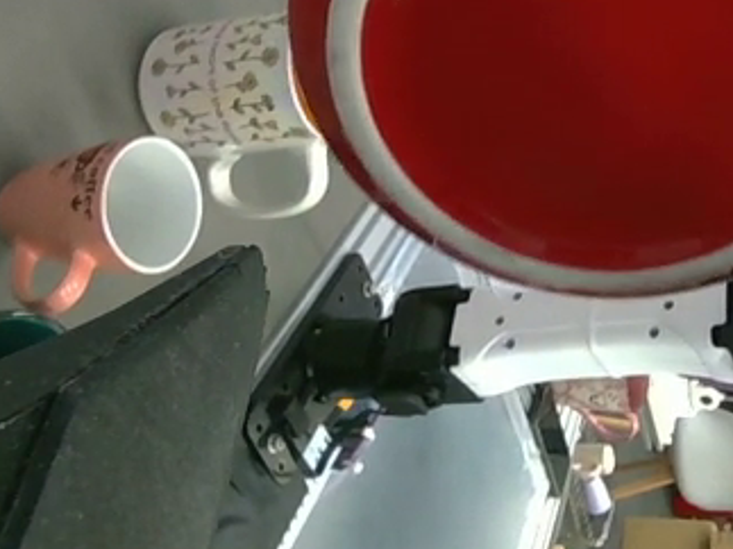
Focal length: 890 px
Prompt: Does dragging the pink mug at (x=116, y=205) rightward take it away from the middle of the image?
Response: No.

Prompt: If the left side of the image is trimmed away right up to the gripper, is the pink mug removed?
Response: Yes.

